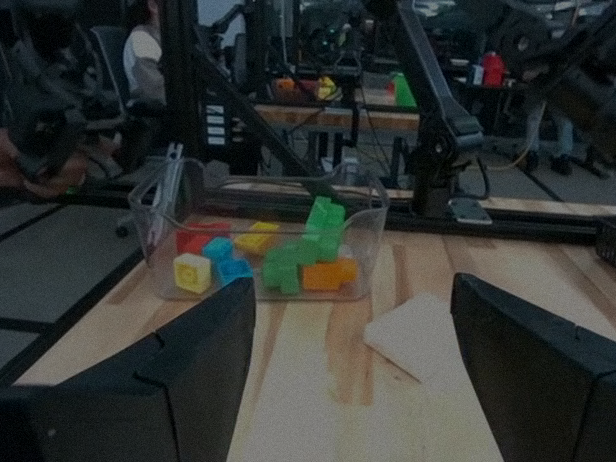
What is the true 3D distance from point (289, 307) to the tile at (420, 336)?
about 13.4 cm
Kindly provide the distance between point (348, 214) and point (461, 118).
about 19.2 cm
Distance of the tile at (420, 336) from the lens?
about 35.8 cm
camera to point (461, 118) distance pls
about 53.2 cm
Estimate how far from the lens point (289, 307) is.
about 42.4 cm
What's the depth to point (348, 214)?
about 56.1 cm
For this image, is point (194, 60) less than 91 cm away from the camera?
yes
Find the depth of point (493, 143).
about 422.0 cm
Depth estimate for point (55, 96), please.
about 34.7 cm
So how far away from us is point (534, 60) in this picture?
about 42.8 cm
